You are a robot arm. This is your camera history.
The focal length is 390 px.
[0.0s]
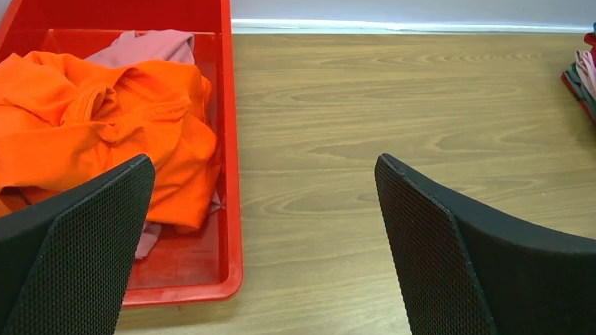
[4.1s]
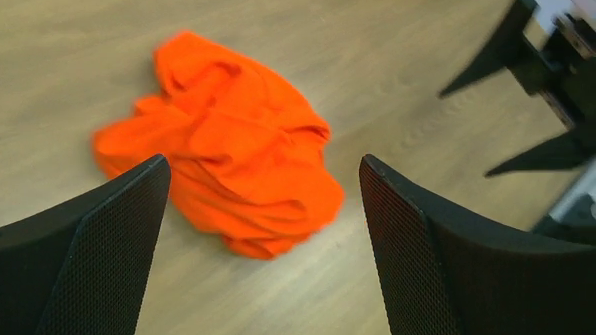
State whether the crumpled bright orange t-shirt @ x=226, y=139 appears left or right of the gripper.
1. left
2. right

1. left

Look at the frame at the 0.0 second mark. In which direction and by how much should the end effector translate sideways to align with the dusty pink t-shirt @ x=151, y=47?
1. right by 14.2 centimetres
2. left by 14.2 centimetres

2. left by 14.2 centimetres

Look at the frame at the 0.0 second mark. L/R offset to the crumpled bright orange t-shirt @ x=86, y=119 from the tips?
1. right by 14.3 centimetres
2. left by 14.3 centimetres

2. left by 14.3 centimetres

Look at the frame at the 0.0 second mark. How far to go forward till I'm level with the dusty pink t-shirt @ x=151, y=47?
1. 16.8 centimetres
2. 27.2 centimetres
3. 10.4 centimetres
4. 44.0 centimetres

2. 27.2 centimetres

